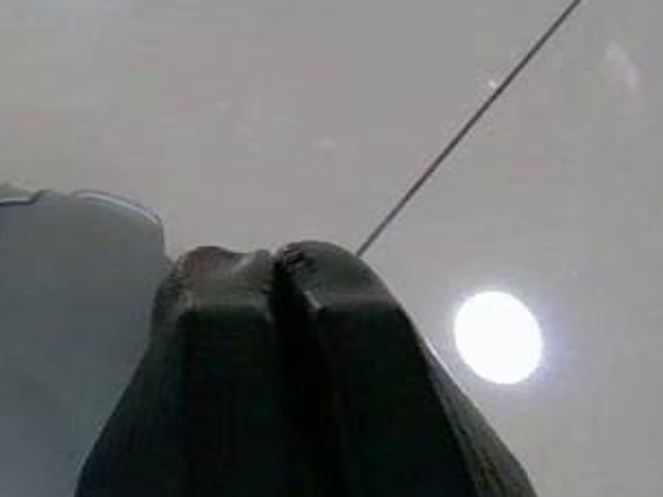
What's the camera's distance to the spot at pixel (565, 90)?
0.669 metres

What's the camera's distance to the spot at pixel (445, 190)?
0.621 metres

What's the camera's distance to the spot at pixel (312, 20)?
0.617 metres

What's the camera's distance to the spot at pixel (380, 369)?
0.070 metres

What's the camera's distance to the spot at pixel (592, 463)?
0.610 metres

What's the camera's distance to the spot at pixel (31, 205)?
0.200 metres

